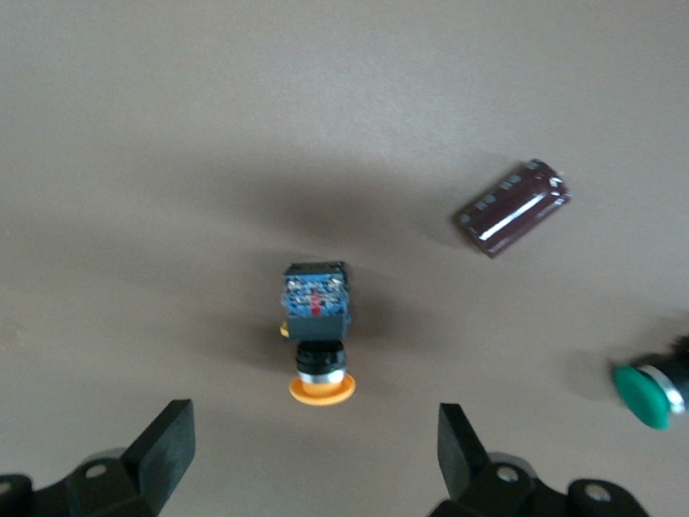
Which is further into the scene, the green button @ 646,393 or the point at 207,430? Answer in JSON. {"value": "point at 207,430"}
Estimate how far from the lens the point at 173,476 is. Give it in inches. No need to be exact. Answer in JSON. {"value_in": 5}
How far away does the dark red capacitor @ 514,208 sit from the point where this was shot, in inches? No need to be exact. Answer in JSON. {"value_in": 8}
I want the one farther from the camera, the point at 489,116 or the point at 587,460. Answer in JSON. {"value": "point at 587,460"}
